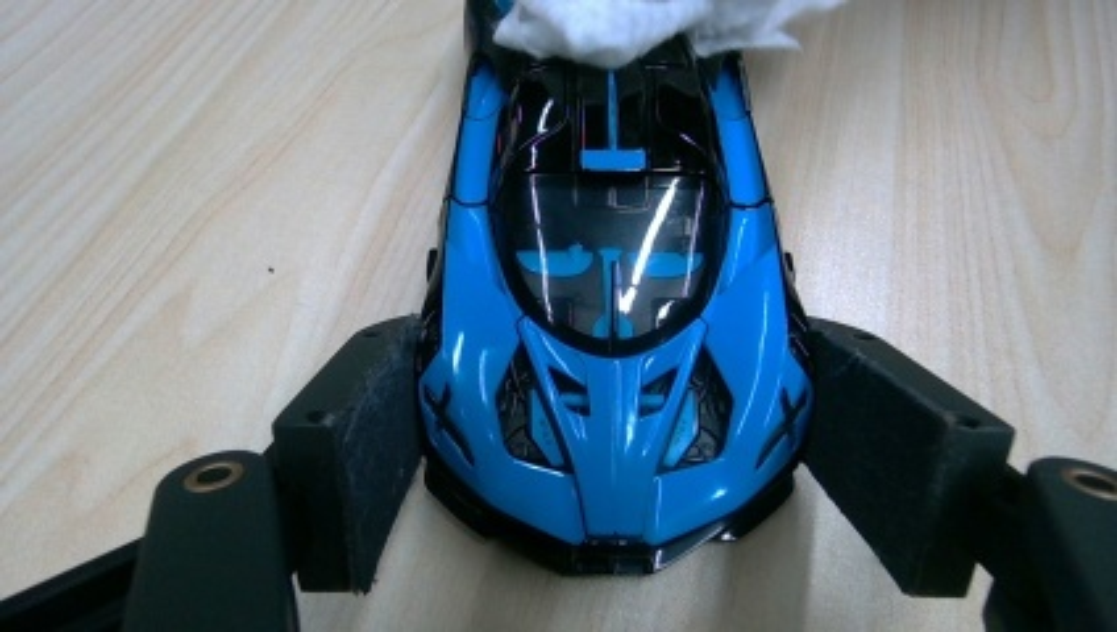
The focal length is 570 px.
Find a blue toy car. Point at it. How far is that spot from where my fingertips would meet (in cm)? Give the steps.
Where the fingertips would meet: at (607, 354), depth ≈ 11.4 cm
Blue toy car: at (615, 383), depth ≈ 8.2 cm
Forward = object depth - fingertip depth = 8.2 - 11.4 = -3.2 cm
Right of the fingertips ≈ -0.1 cm
Down from the fingertips ≈ 0.2 cm
Straight-line distance = √(forward² + right² + down²) = √((-3.2)² + (-0.1)² + 0.2²) = 3.2 cm
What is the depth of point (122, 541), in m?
0.106
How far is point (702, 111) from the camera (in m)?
0.097
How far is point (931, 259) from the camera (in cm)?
13.0
